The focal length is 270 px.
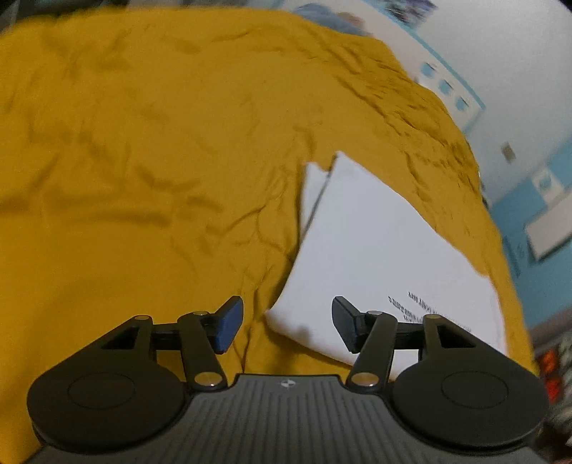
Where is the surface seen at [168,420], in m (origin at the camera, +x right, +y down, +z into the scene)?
(-0.026, 0.040, 0.043)

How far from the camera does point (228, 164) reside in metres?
0.264

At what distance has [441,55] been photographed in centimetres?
121.8

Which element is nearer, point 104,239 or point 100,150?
point 104,239

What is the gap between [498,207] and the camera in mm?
1768

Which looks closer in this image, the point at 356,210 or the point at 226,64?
the point at 356,210

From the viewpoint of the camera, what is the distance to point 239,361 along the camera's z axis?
0.163m

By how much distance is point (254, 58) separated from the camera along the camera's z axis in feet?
1.626

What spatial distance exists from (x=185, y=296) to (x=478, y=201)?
1298mm

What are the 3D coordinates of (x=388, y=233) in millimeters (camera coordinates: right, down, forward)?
(143, -8, 352)

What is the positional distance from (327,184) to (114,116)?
0.872 feet

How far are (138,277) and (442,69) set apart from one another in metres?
1.956

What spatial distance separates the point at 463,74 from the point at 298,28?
1299 mm

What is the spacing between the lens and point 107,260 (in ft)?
0.484

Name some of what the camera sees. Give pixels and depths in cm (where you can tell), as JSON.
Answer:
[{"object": "blue wardrobe", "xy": [536, 214]}, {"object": "blue-and-white headboard", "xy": [447, 86], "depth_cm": 131.7}, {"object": "mustard-yellow bedspread", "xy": [161, 161], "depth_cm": 21.7}, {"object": "folded white garment", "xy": [372, 250], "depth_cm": 31.1}]

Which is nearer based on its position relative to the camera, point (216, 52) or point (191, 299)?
point (191, 299)

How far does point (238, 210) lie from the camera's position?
0.239 metres

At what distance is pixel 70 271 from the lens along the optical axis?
12.7 cm
